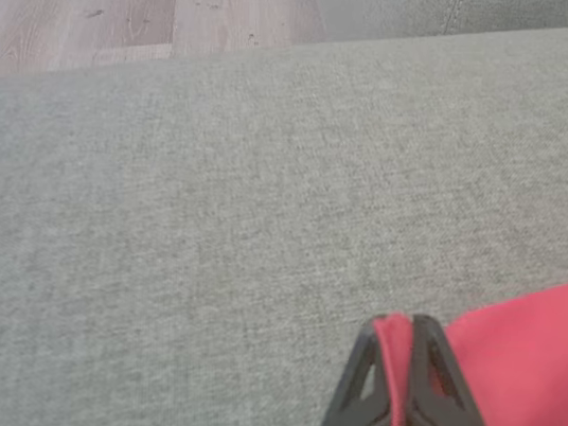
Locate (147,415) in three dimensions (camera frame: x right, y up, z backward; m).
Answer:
(-0.027, -0.041, -0.107)

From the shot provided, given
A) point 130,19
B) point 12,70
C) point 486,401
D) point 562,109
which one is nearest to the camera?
point 486,401

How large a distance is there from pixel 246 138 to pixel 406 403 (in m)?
0.12

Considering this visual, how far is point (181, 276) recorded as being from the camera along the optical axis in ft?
0.44

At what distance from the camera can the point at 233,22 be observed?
3.587 feet

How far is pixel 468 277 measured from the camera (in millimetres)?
120

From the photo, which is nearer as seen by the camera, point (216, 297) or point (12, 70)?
point (216, 297)

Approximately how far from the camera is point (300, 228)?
14.1 centimetres

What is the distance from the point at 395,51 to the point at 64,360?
0.564 ft

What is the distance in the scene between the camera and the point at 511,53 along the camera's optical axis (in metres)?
0.21

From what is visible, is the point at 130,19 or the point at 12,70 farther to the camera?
the point at 130,19

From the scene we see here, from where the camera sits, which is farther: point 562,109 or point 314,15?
point 314,15

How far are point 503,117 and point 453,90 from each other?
2.5 centimetres

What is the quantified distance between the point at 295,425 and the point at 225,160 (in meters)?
0.09

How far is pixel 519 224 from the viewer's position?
0.13 m

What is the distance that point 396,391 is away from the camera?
0.259ft

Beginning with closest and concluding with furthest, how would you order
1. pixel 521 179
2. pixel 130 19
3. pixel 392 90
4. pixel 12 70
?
pixel 521 179
pixel 392 90
pixel 12 70
pixel 130 19

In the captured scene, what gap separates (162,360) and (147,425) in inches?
0.58

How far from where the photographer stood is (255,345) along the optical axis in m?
0.12

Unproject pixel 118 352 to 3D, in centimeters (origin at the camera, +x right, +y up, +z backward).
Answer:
(-3.5, -3.1, -11.9)

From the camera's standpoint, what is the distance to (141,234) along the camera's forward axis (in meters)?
0.15

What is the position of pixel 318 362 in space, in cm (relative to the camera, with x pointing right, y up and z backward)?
(0.7, -3.2, -10.9)

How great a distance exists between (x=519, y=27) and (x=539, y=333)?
0.34 metres
